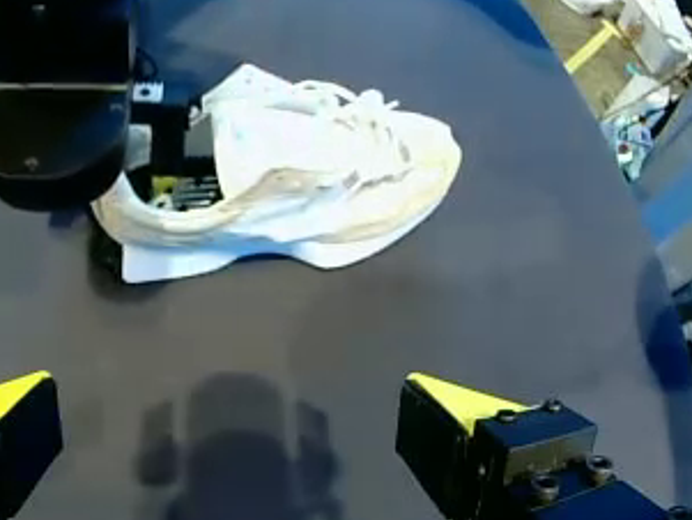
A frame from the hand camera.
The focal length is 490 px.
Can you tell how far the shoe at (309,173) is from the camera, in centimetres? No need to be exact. 28
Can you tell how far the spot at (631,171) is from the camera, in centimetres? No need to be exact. 107
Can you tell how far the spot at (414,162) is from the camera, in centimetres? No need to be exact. 35
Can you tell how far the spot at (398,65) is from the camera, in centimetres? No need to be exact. 48
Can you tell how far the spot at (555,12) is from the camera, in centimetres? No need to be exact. 194
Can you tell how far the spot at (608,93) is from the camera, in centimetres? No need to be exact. 178
